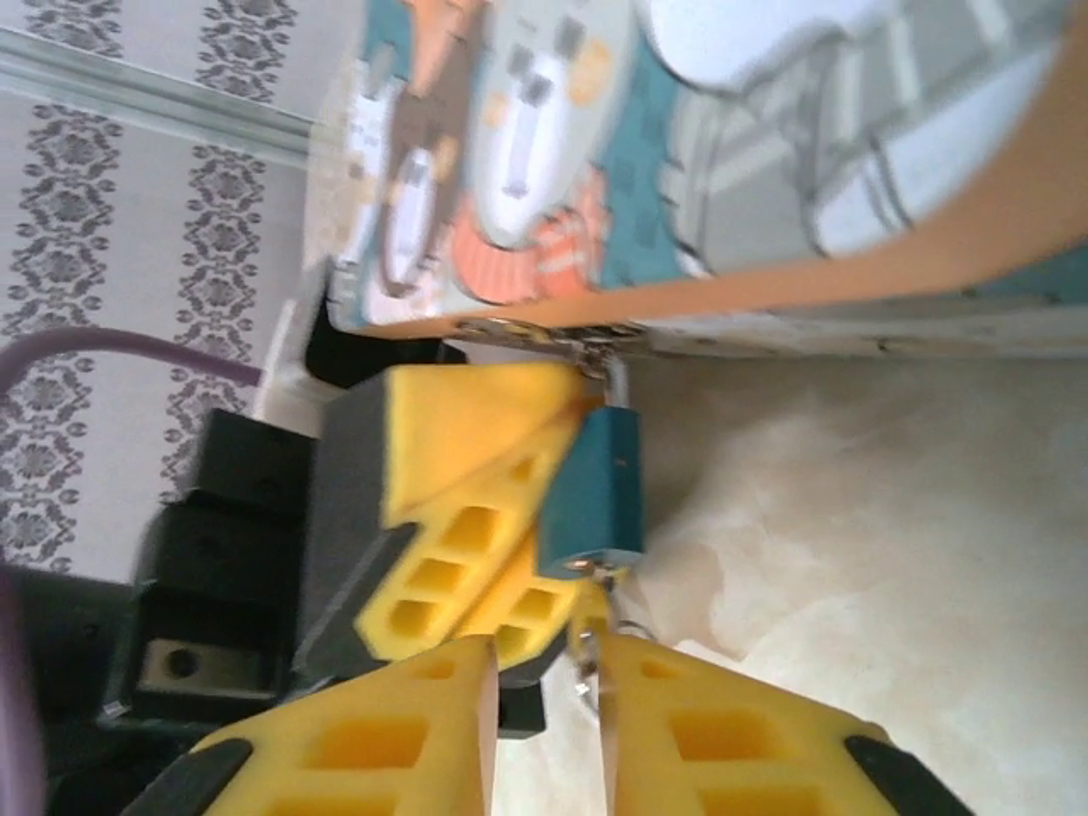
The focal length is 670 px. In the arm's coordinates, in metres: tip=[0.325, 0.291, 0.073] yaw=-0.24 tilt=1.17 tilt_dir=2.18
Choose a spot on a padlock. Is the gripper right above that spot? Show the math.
Padlock: pixel (590, 510)
Where the gripper would land: (843, 636)
Offset right in the picture ≈ -0.005 m
Offset up in the picture ≈ 0.022 m
Picture right, in the arm's axes = (cos(yaw), sin(yaw)) = (cos(-0.24), sin(-0.24)) = (0.971, -0.238)
Picture up, in the arm's axes = (-sin(yaw), cos(yaw)) = (0.238, 0.971)
Move = offset right * picture right + offset up * picture up = -0.005 * (0.971, -0.238) + 0.022 * (0.238, 0.971) = (0.000, 0.023) m
Target = tip + move = (0.325, 0.291) + (0.000, 0.023) = (0.325, 0.314) m
Length of the move = sqrt(0.000^2 + 0.023^2) = 0.023 m
Lined up (within 0.02 m)? 0.023 >= 0.02, so no
